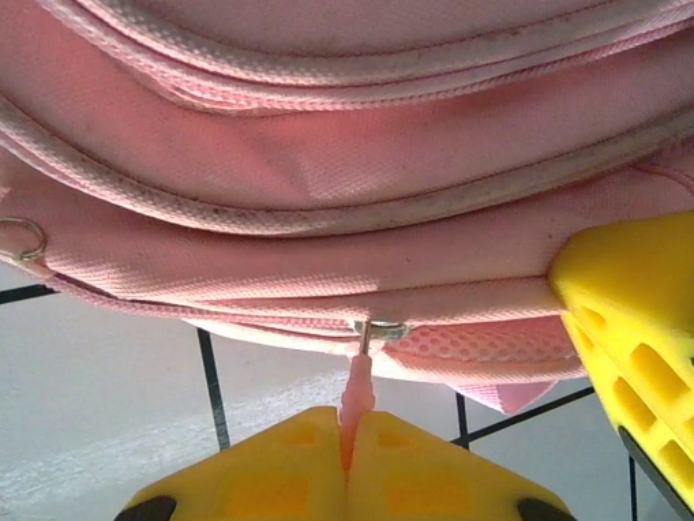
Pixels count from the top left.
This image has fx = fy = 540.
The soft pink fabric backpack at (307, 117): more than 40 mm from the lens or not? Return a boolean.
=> True
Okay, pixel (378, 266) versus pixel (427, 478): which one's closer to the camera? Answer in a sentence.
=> Of pixel (378, 266) and pixel (427, 478), the lower depth value goes to pixel (427, 478).
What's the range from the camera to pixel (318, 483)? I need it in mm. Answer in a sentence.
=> The depth of pixel (318, 483) is 68 mm.
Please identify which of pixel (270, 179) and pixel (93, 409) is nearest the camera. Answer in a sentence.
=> Between pixel (93, 409) and pixel (270, 179), the nearer to the camera turns out to be pixel (270, 179).
